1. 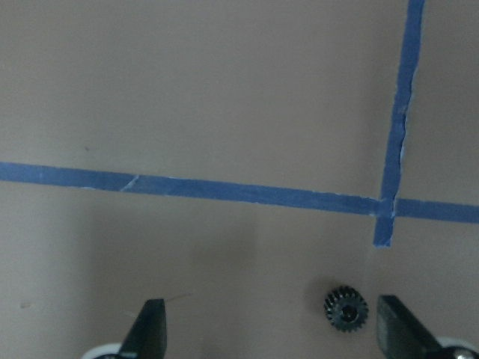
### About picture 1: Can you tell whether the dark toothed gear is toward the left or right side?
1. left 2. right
2. right

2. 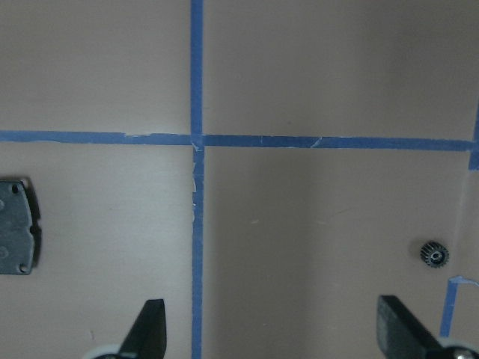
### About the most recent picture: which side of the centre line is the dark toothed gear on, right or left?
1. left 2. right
2. right

